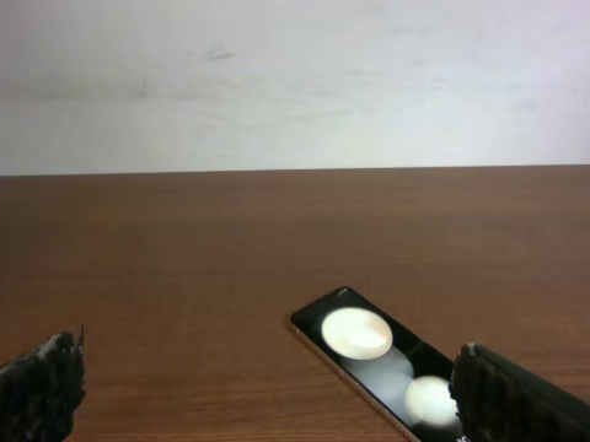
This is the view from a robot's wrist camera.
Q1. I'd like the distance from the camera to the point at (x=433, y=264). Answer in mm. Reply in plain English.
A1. The point at (x=433, y=264) sits about 420 mm away.

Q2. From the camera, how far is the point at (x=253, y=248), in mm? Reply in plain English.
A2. Somewhere near 442 mm.

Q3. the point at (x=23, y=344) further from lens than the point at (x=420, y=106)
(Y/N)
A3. N.

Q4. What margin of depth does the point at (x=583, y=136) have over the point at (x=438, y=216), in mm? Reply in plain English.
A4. That's about 130 mm.

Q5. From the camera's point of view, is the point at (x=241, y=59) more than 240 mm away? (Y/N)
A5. Y.

